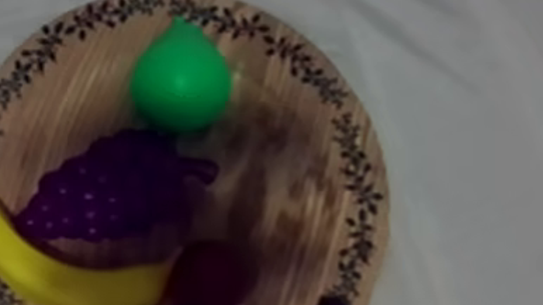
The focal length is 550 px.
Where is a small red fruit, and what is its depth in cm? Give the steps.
Pixel: (204, 273)
Edges: (172, 273), (253, 281)
Apparent size = sqrt((253 - 172)**2 + (281 - 273)**2) = 81 px
Actual size ~ 5.1 cm
Depth = focal length * actual size / apparent size = 550 * 5.1 / 81 = 34.6 cm
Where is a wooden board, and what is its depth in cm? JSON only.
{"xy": [283, 203], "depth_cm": 38.4}
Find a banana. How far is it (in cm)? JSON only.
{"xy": [58, 280], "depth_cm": 30.4}
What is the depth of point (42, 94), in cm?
34.7
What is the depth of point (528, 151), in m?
0.450
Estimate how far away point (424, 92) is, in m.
0.430
